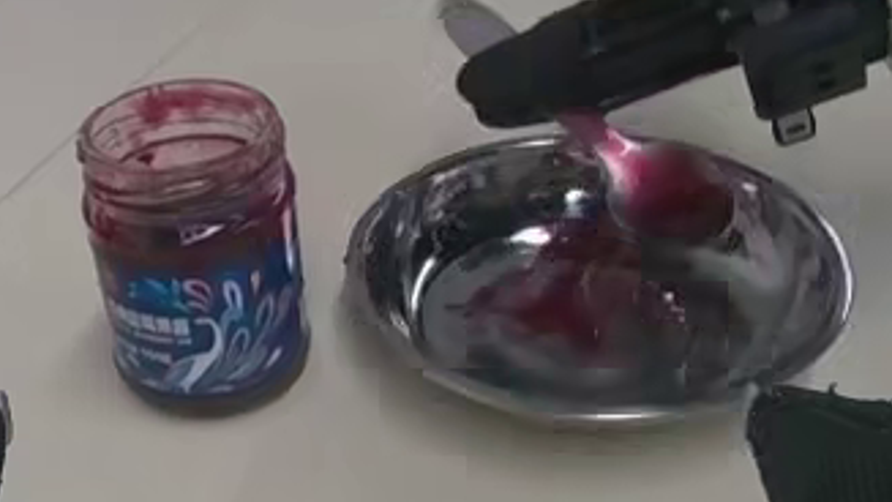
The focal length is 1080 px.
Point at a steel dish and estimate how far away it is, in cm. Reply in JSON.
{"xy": [415, 230], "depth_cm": 34.1}
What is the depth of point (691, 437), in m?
0.284
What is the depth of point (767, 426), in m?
0.099
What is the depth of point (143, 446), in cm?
29.8
